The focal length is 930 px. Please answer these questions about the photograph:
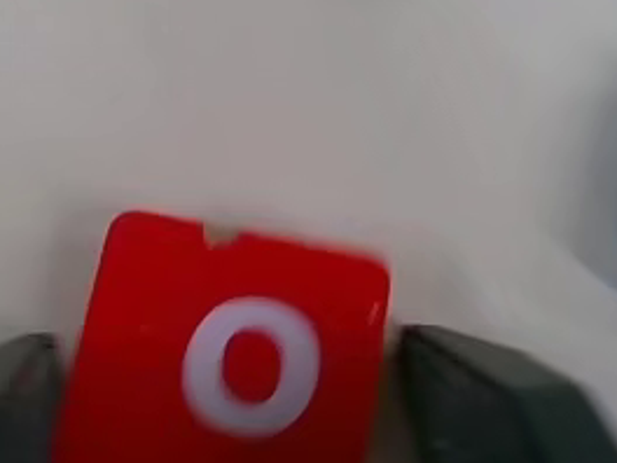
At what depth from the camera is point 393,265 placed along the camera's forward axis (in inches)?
4.82

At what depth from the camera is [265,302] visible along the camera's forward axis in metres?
0.10

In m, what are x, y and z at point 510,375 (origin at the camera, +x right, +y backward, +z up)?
(0.019, -0.090, -0.014)

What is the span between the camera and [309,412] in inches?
3.92

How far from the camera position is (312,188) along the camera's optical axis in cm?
12.6

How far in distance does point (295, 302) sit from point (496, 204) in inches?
1.51

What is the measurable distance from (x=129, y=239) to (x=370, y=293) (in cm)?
2.8

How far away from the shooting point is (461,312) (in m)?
0.12

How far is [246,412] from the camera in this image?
99mm

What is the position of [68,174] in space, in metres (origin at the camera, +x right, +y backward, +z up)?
(-0.033, -0.124, 0.008)

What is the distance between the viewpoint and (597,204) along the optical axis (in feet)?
0.43

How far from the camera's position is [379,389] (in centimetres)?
11.7

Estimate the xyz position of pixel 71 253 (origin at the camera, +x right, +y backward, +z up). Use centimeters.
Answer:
(-3.1, -11.8, -0.3)

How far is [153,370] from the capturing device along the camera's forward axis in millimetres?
100
